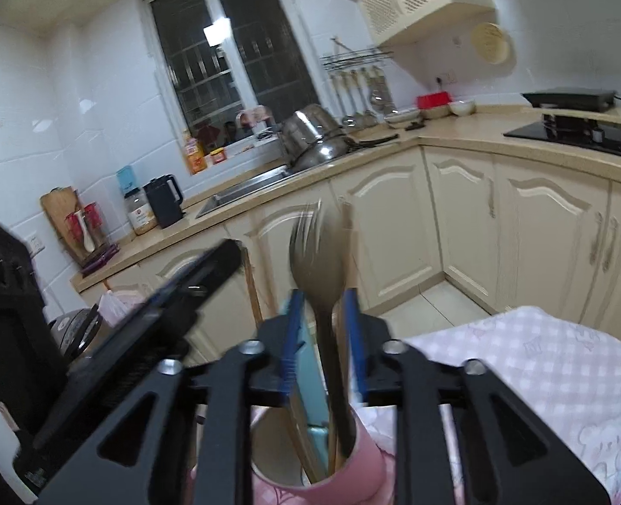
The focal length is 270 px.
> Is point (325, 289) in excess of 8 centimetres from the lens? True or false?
True
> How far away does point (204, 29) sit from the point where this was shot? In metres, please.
Approximately 1.112 metres
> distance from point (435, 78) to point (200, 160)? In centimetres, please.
Approximately 154.6 centimetres
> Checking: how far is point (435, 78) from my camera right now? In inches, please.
Approximately 51.4 inches
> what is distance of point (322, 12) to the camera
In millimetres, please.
Approximately 1121 millimetres
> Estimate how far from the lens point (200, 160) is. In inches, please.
Approximately 54.7 inches
